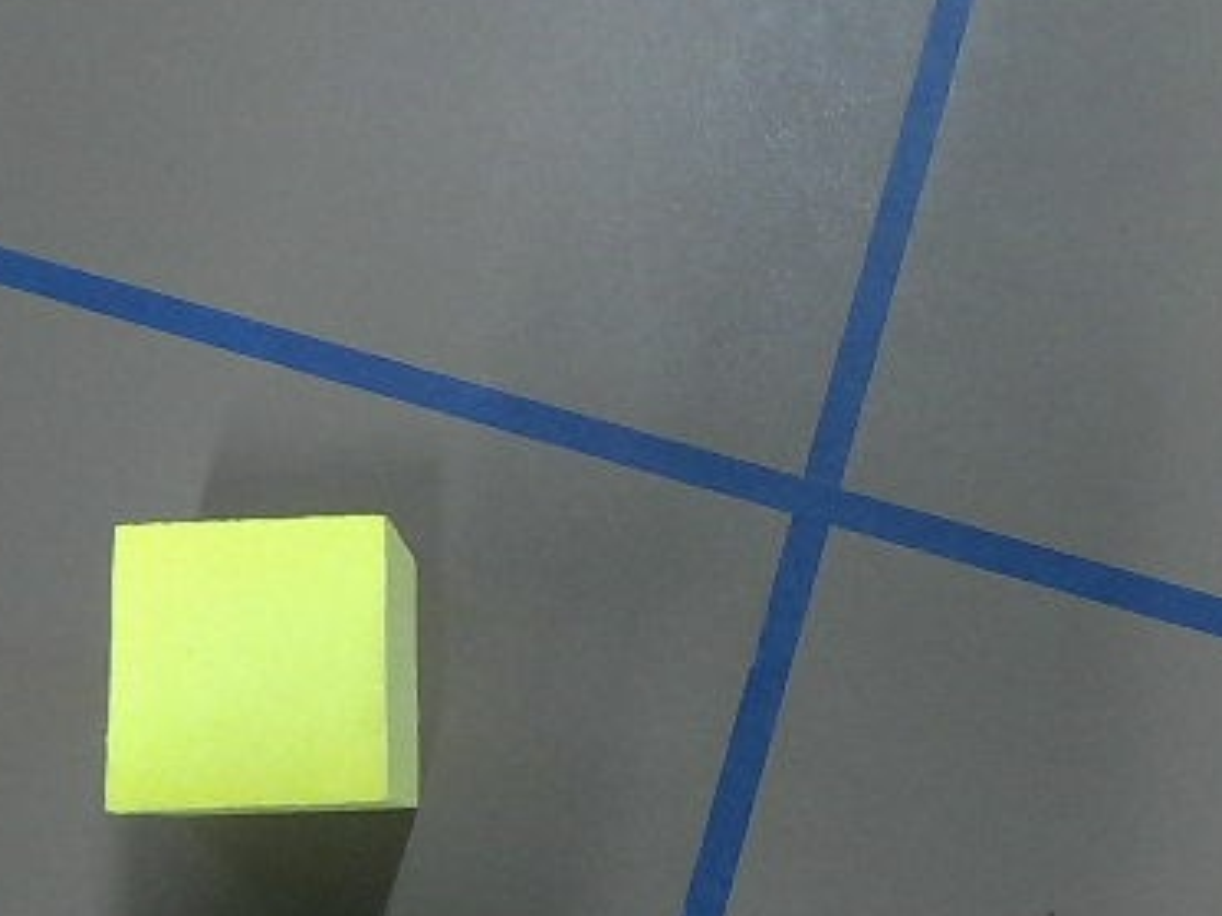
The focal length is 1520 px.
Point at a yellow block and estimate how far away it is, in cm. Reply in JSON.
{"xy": [264, 632], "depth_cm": 32.6}
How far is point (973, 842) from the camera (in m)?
0.37
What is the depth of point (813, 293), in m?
0.41
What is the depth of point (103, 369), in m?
0.40
